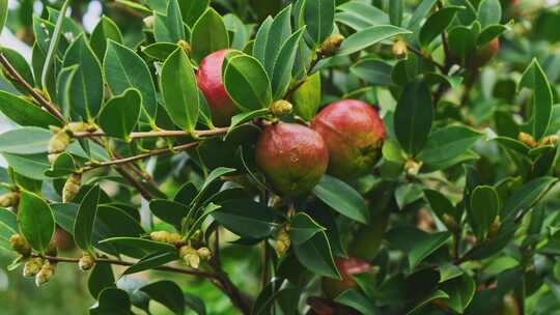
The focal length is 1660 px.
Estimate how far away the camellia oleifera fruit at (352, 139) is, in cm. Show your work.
Endpoints: (337, 100), (366, 173)
Real span ≈ 3.7 cm
Span in pixels = sqrt((366 - 337)^2 + (173 - 100)^2) = 79 px
Distance from the camera = focal length * real span / span in pixels = 1660 * 3.7 / 79 = 77.7 cm
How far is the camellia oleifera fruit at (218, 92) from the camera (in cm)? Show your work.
Endpoints: (211, 52), (220, 126)
Real span ≈ 3.3 cm
Span in pixels = sqrt((220 - 211)^2 + (126 - 52)^2) = 75 px
Distance from the camera = focal length * real span / span in pixels = 1660 * 3.3 / 75 = 73.0 cm
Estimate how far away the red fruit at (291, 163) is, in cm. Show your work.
Endpoints: (291, 123), (291, 196)
Real span ≈ 3.3 cm
Span in pixels = 196 - 123 = 73 px
Distance from the camera = focal length * real span / span in pixels = 1660 * 3.3 / 73 = 75.0 cm
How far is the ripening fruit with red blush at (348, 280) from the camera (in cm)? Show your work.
Endpoints: (362, 259), (327, 297)
Real span ≈ 2.6 cm
Span in pixels = sqrt((362 - 327)^2 + (297 - 259)^2) = 52 px
Distance from the camera = focal length * real span / span in pixels = 1660 * 2.6 / 52 = 83.0 cm
